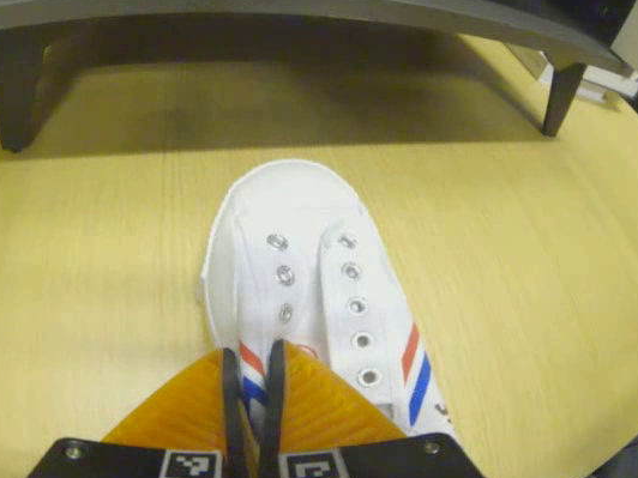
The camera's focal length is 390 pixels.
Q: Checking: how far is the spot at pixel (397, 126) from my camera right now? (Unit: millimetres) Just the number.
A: 296
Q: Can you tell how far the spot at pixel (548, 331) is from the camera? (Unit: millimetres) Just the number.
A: 232
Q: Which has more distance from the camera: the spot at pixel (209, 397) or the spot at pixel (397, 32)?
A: spot at pixel (397, 32)
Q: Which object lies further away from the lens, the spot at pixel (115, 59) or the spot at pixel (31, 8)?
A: spot at pixel (115, 59)
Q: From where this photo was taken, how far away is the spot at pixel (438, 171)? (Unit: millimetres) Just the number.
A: 280
